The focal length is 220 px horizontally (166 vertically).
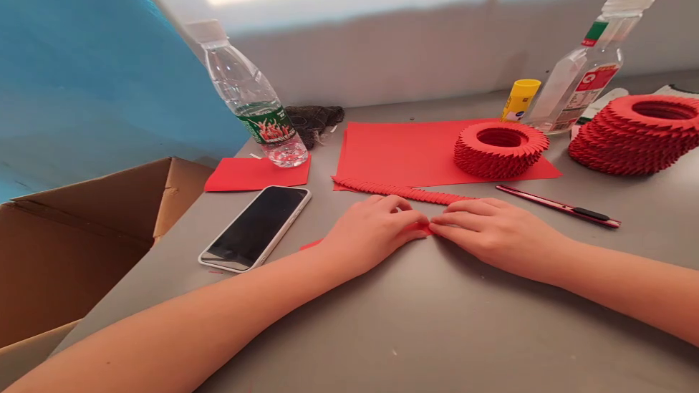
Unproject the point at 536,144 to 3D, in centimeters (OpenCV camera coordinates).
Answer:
(23.0, -8.5, 25.3)

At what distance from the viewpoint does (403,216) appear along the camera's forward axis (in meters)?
0.210

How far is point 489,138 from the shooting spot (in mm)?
310

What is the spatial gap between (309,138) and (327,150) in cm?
4.9

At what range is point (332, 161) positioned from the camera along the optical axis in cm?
39.5

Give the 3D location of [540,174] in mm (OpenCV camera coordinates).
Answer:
(259, -39, 277)

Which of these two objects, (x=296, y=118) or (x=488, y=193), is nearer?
(x=488, y=193)

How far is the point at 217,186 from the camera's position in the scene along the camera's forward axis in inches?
14.42

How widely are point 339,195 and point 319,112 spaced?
276 mm

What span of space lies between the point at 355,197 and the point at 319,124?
25.4cm

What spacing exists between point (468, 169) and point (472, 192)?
0.049 metres

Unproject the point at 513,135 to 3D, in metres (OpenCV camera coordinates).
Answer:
(0.229, -0.114, 0.290)

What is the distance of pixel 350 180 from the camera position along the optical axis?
0.331 meters

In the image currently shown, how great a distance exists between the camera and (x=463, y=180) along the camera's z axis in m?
0.302

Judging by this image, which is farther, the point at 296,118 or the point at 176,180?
the point at 176,180

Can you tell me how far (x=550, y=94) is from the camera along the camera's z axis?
13.04 inches

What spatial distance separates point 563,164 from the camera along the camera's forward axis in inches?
11.54

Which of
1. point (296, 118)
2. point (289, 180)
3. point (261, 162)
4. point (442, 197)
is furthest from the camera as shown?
point (296, 118)

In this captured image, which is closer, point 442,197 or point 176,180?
point 442,197

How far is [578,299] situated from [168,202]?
62.4 centimetres

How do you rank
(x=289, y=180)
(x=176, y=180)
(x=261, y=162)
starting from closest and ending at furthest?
(x=289, y=180), (x=261, y=162), (x=176, y=180)

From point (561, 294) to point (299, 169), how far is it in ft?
1.255

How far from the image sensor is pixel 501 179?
0.946ft
